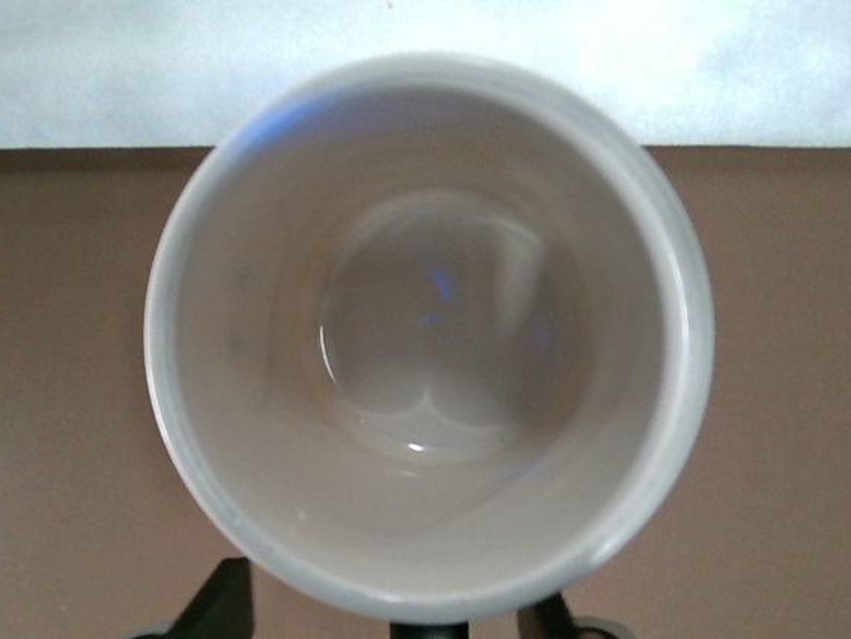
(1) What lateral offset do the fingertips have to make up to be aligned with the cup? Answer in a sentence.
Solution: To line the gripper up with the cup, it needs to move 1.3 cm to the right.
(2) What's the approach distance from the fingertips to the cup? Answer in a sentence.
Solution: The remaining forward travel before the fingers are even with the cup is 2.3 cm.
